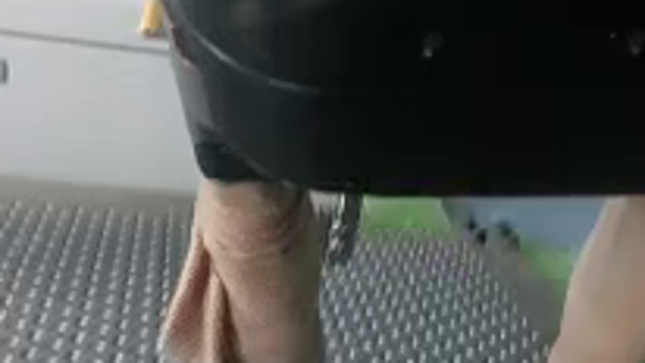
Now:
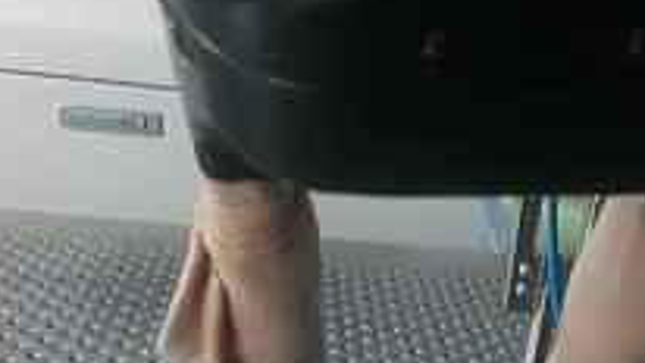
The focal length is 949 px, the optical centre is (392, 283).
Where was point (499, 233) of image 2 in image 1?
hidden
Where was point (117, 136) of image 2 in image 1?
out of view
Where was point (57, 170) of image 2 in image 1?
out of view
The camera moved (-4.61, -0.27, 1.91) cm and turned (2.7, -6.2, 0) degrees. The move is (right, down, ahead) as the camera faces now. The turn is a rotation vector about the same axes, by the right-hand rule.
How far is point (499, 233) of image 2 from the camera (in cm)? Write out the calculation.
Same point in image 1: hidden, so can't triangulate
Estimated depth ≈ 78.4 cm
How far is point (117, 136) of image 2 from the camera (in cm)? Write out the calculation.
Same point in image 1: out of view, so can't triangulate
Estimated depth ≈ 109.2 cm
